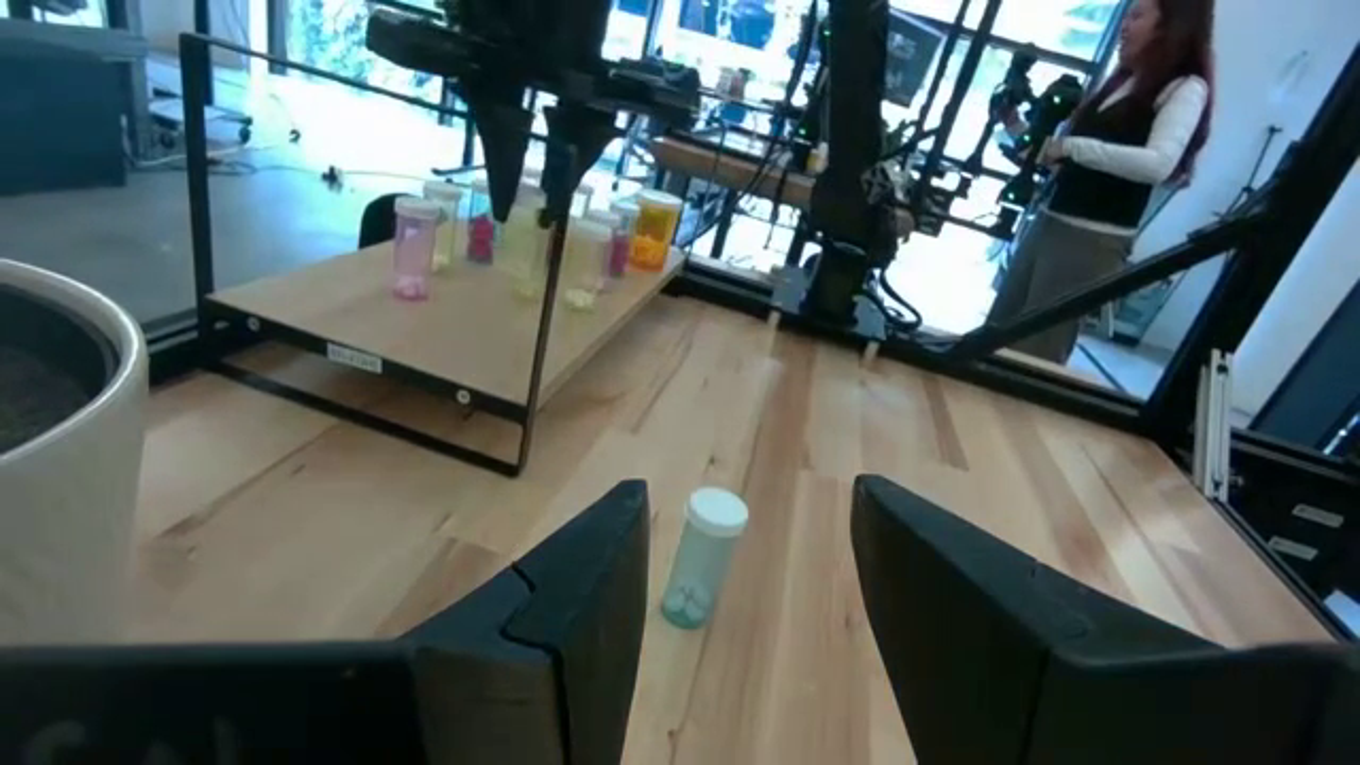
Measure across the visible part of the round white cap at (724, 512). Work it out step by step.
Actual size ≈ 2.6 cm
Opposite edges: (687, 512), (746, 512)
Size in pixels = 746 - 687 = 59 px
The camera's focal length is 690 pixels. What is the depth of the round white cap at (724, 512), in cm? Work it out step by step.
Distance from the camera = focal length × actual size / size in pixels = 690 × 2.6 / 59 = 30.4 cm
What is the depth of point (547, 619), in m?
0.062
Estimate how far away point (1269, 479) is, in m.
0.690
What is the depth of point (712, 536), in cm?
29.7
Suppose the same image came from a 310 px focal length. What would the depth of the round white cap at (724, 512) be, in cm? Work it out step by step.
Distance from the camera = focal length × actual size / size in pixels = 310 × 2.6 / 59 = 13.7 cm
